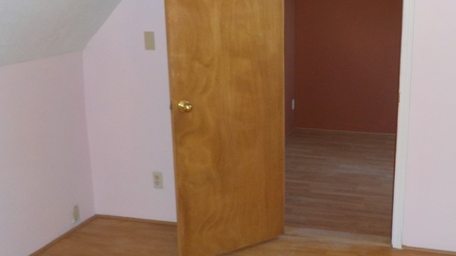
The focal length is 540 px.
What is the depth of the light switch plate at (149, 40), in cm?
334.7
